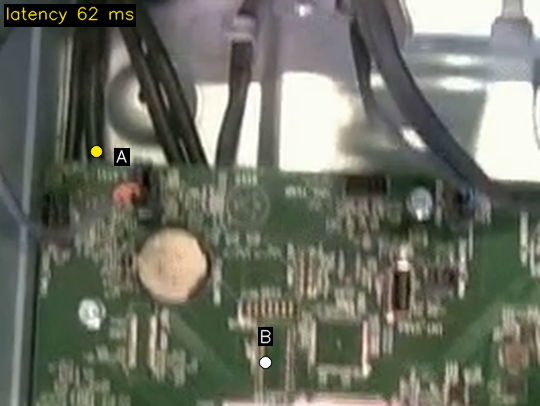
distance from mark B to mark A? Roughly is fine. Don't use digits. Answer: Eight centimetres
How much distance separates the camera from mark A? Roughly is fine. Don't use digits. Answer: Twenty-six centimetres
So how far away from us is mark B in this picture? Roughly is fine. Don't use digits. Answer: Twenty-three centimetres
